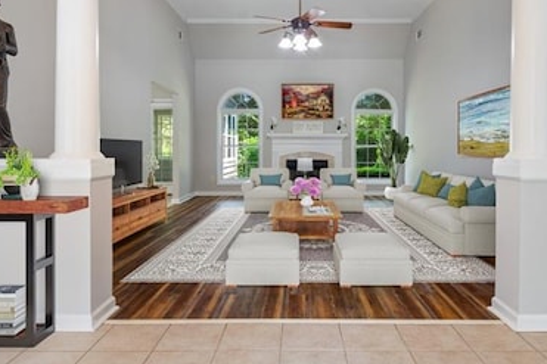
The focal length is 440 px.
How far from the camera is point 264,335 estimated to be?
9.08ft

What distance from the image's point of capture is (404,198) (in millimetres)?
6329

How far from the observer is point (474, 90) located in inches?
225

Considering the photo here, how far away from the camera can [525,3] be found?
2683 mm

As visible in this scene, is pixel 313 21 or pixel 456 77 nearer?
pixel 313 21

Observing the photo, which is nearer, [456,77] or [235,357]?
[235,357]

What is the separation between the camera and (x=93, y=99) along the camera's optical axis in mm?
2995

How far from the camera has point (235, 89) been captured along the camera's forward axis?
10.0m

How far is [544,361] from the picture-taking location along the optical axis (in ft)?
7.79

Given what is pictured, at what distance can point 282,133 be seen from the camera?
9.95m

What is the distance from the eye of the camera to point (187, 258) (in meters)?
4.58

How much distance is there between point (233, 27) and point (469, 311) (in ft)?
24.8

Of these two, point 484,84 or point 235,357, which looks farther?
point 484,84

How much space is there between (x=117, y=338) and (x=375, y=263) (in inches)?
76.3

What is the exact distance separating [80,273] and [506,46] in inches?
188

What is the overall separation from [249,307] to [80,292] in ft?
3.64

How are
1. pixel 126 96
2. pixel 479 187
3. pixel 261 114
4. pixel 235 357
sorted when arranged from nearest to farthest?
pixel 235 357 → pixel 479 187 → pixel 126 96 → pixel 261 114

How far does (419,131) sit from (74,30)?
700 cm

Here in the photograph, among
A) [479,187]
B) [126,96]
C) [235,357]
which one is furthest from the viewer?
[126,96]

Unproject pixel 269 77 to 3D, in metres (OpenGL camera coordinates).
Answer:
(-0.08, 2.41, -9.97)

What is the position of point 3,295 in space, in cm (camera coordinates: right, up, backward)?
(-156, -65, -274)

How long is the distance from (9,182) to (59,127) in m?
0.47

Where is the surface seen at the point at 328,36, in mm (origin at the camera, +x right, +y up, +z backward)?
(1167, 3103, -9085)
